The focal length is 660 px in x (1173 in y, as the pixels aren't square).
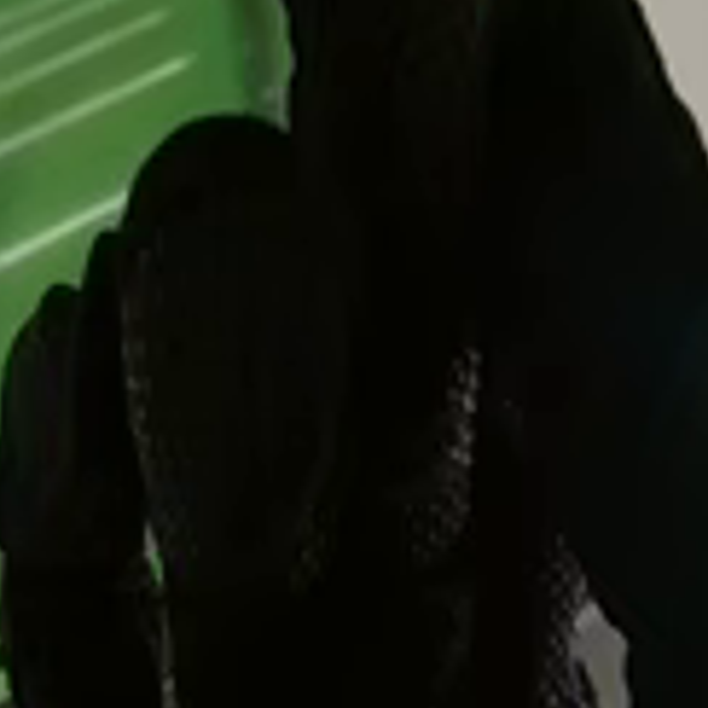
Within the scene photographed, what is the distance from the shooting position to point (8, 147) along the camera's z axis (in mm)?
1101

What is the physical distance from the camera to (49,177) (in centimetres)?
114.1

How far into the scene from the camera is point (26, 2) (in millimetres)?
1072

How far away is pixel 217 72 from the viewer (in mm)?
1235
